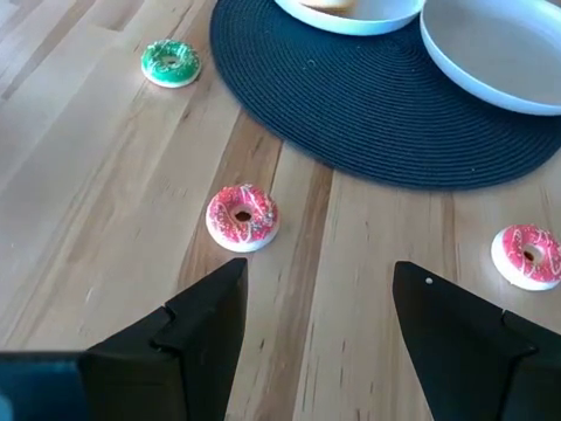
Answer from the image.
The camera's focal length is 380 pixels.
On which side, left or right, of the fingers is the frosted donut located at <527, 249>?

right

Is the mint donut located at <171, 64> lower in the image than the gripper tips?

no

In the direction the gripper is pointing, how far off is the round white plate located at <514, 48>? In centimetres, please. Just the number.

36

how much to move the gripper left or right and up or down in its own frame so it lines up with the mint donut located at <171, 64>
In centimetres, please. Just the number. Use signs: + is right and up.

-12, +7

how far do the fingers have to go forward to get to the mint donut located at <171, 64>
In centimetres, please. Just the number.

25

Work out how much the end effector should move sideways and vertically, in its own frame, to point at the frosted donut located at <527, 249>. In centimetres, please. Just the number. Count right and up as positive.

+15, -6

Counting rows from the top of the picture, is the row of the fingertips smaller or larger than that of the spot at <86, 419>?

smaller

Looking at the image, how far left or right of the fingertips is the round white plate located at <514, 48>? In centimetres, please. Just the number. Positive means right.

+23

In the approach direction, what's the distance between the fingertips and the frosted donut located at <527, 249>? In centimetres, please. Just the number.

15

